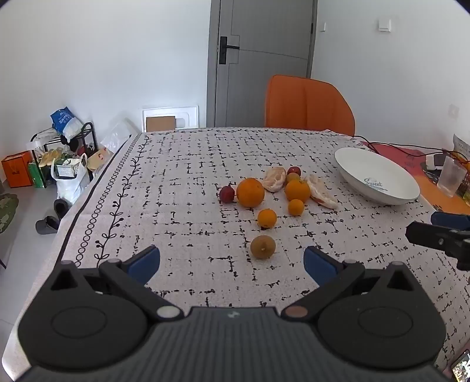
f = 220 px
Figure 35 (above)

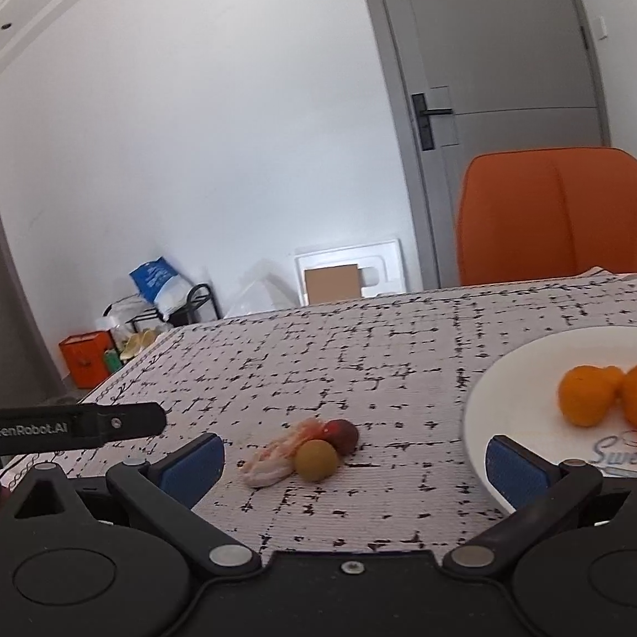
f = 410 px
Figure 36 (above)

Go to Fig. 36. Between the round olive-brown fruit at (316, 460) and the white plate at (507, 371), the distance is 135 millimeters.
